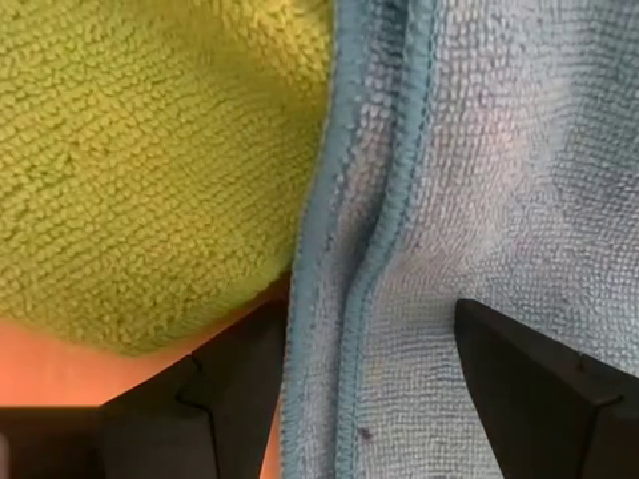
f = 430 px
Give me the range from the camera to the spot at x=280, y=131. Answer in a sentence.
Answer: The image puts the spot at x=280, y=131 at a depth of 83 millimetres.
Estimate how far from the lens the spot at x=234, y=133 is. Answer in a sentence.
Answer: The spot at x=234, y=133 is at a depth of 84 millimetres.
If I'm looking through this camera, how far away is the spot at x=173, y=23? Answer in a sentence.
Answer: The camera is separated from the spot at x=173, y=23 by 77 millimetres.
